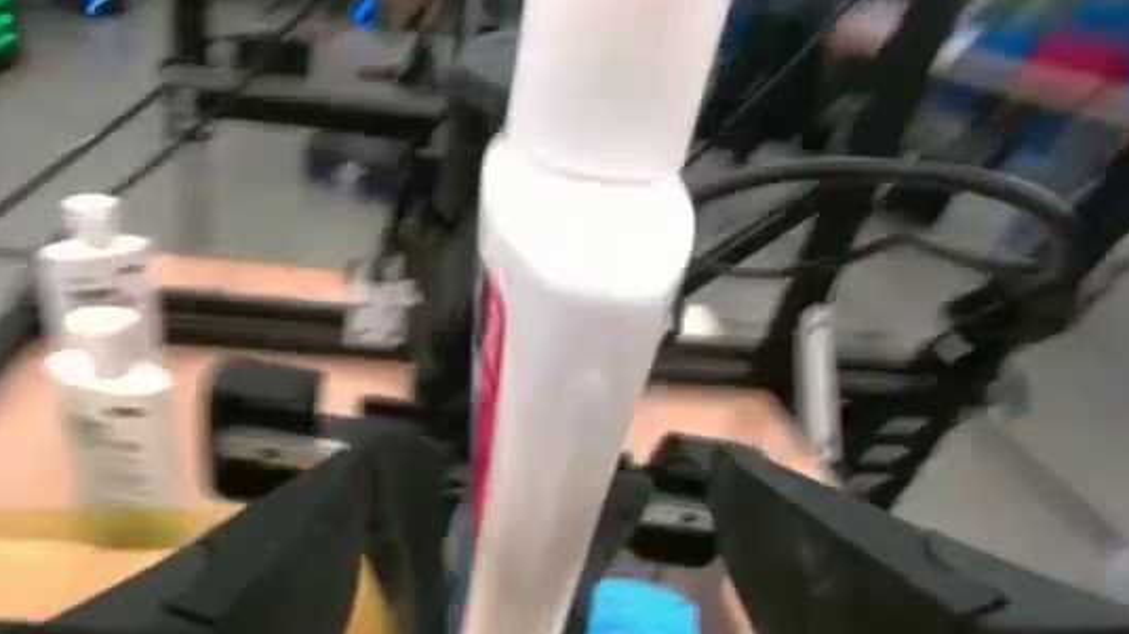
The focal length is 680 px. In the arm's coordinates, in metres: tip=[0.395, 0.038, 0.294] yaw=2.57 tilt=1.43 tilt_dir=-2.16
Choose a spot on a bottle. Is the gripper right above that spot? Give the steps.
Bottle: at (576, 323)
Where the gripper would land: (534, 468)
Offset right in the picture: about 0.000 m
Offset up in the picture: about -0.004 m
Picture right, in the arm's axes = (cos(yaw), sin(yaw)) = (cos(2.57), sin(2.57)) = (-0.841, 0.541)
Picture up, in the arm's axes = (-sin(yaw), cos(yaw)) = (-0.541, -0.841)
Move = offset right * picture right + offset up * picture up = 0.000 * (-0.841, 0.541) + (-0.004) * (-0.541, -0.841) = (0.002, 0.003) m
New position = tip + move = (0.395, 0.038) + (0.002, 0.003) = (0.397, 0.041) m
Length of the move = sqrt(0.002^2 + 0.003^2) = 0.004 m
Lined up (within 0.02 m)? 0.004 < 0.02, so yes
